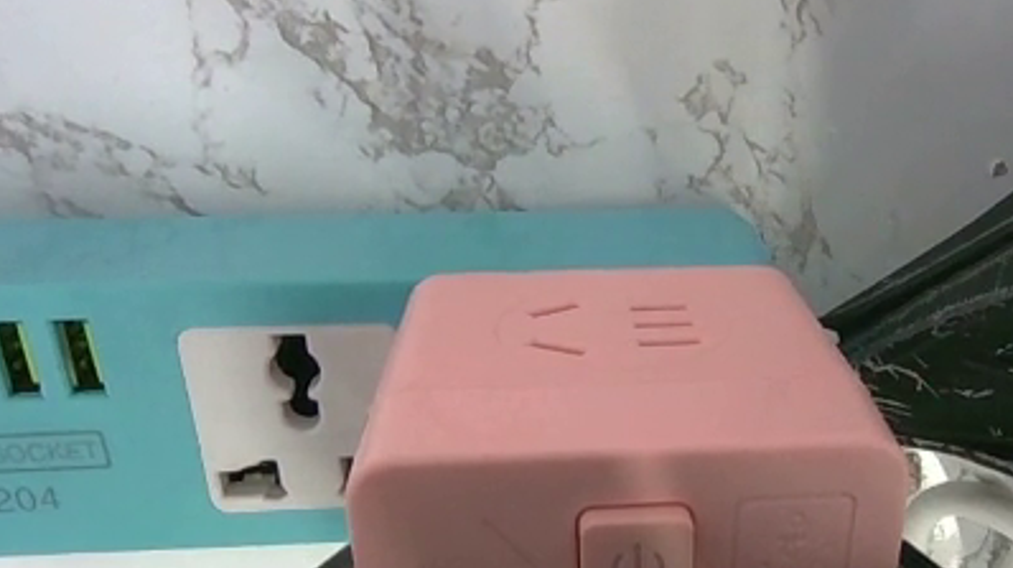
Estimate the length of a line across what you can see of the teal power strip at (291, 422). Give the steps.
Actual span ~ 5.6 cm
Opposite edges: (288, 217), (294, 540)
Span in the image = sqrt((294 - 288)**2 + (540 - 217)**2) = 323 px
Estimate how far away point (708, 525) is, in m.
0.105
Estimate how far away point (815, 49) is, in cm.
18.2
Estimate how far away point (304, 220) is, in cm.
17.5
